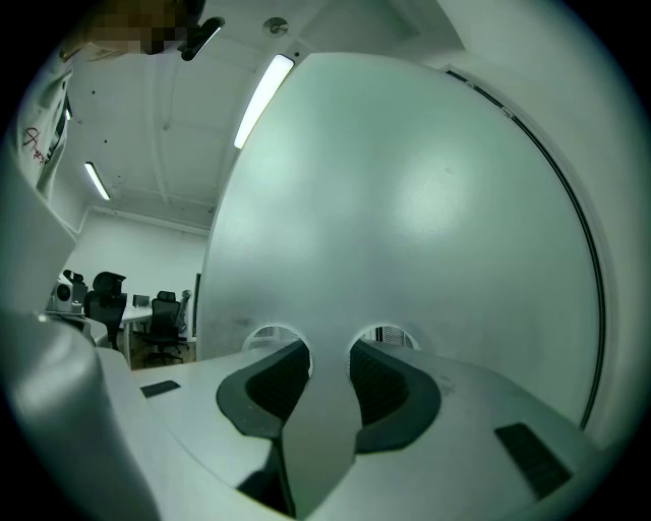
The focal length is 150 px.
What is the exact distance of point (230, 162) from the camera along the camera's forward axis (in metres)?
2.220

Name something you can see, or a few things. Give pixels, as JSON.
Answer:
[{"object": "door handle", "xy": [323, 407]}]
